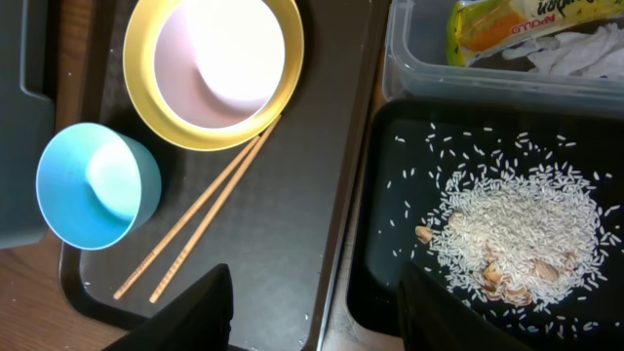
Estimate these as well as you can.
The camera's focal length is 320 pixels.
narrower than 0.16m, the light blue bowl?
yes
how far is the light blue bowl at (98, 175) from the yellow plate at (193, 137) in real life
0.129m
